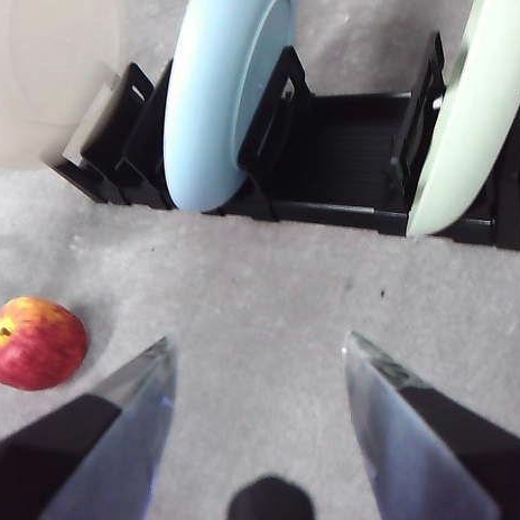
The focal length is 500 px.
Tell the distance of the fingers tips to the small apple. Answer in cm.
30.5 cm.
